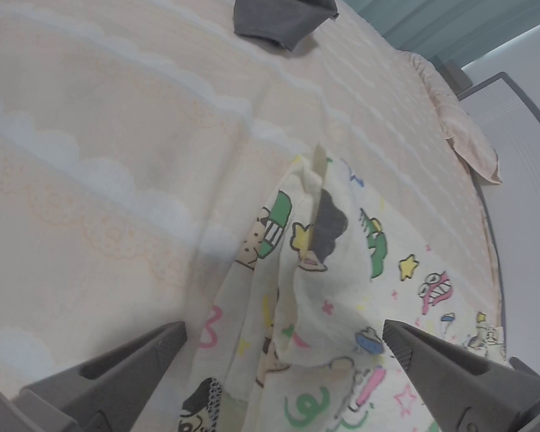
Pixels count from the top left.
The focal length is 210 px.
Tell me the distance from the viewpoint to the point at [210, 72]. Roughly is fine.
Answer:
Roughly 0.12m from the viewpoint.
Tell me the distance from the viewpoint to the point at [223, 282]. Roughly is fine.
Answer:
Roughly 0.09m from the viewpoint.
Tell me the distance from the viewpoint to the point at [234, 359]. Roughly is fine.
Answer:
Roughly 0.08m from the viewpoint.
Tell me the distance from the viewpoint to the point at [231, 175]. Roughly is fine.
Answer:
Roughly 0.11m from the viewpoint.
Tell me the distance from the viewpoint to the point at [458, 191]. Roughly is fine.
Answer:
Roughly 0.40m from the viewpoint.
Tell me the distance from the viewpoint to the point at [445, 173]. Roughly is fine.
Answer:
Roughly 0.36m from the viewpoint.
